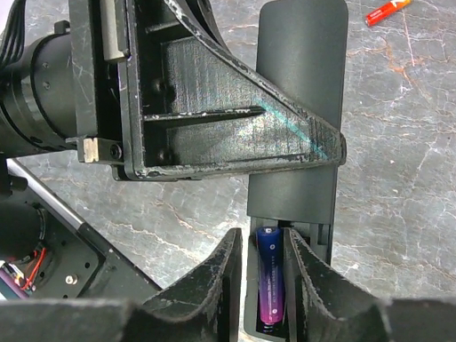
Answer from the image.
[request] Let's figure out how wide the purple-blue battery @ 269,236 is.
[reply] 1.0 cm
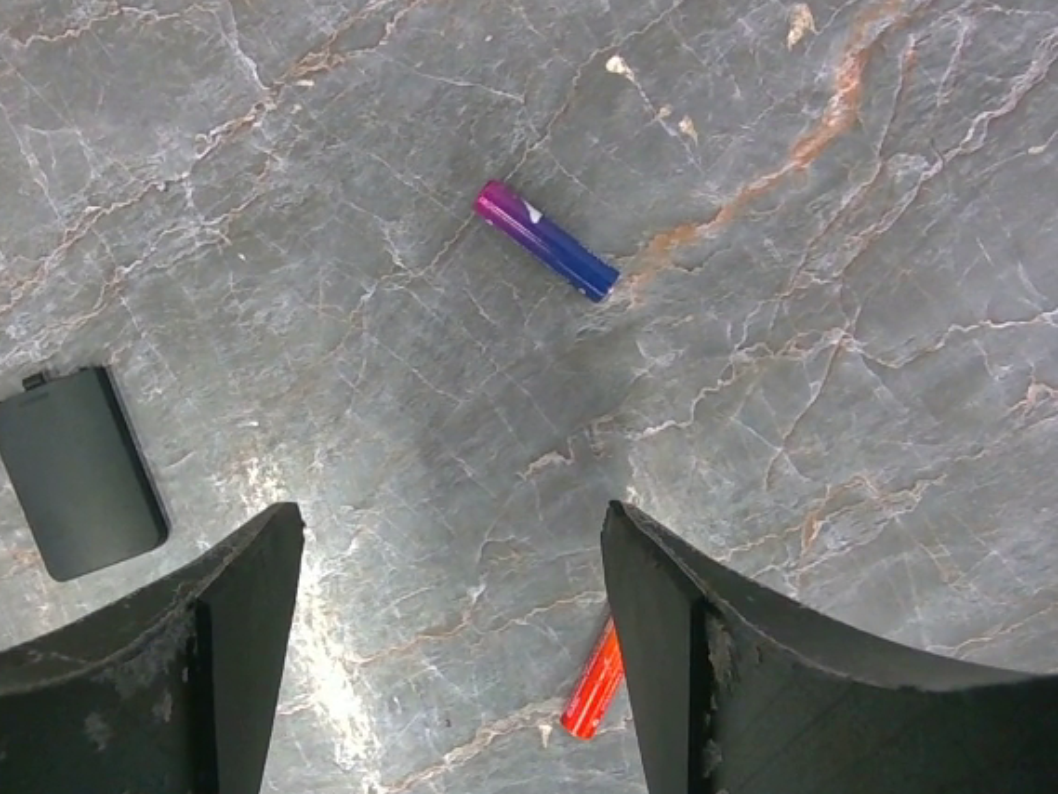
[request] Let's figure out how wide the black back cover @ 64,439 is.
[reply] 3.9 cm
